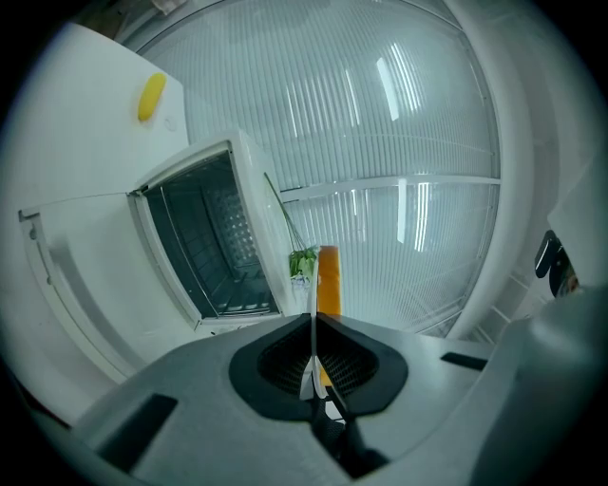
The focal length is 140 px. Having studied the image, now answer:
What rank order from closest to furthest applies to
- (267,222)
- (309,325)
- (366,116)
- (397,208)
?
(309,325)
(267,222)
(366,116)
(397,208)

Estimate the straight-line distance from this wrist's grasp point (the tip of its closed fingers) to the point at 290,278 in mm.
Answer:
209

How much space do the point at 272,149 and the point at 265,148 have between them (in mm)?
22

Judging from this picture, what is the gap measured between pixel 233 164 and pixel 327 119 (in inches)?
15.16

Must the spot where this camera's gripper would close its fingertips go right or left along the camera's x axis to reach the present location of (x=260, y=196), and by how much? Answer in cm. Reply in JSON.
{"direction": "left", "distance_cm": 7.6}

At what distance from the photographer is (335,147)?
1.340ft

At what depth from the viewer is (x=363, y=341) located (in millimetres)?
62

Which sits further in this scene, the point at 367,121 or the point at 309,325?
the point at 367,121

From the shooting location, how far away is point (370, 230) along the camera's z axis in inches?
20.85

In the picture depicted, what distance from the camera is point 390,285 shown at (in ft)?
2.113

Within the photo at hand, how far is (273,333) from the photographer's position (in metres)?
0.072

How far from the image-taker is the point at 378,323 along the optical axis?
75.6cm

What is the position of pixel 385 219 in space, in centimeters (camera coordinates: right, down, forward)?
(30.1, -9.1, 51.6)

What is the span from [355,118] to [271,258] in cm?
50.6

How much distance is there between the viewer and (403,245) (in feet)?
1.853

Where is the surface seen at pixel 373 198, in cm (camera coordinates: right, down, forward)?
(23.9, -16.1, 48.3)

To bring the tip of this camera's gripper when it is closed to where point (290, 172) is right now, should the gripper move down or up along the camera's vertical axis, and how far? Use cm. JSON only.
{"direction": "up", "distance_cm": 28.1}

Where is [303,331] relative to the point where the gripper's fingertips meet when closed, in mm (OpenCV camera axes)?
(-11, 6, -23)

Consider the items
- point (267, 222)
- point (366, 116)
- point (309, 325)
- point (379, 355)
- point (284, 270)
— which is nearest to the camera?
point (379, 355)

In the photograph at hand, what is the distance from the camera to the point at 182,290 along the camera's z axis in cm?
26.1

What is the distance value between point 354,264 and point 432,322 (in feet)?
3.357

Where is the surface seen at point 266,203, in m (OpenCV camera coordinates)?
(-0.066, -0.063, 0.218)

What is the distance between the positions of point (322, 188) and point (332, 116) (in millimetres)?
243

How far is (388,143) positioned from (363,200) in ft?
0.742

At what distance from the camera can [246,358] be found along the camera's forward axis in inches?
1.96

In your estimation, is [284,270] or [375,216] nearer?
[284,270]
